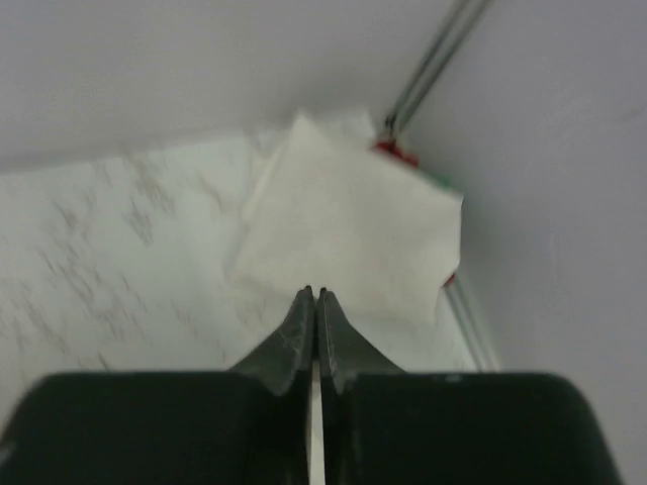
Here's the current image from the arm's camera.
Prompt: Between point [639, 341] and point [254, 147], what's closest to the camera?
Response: Point [639, 341]

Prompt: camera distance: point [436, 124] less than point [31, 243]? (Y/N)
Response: N

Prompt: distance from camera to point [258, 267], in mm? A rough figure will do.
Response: 450 mm

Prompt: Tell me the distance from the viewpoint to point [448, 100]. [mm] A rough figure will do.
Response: 550 mm

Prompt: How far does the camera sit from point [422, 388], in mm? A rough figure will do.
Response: 33 mm

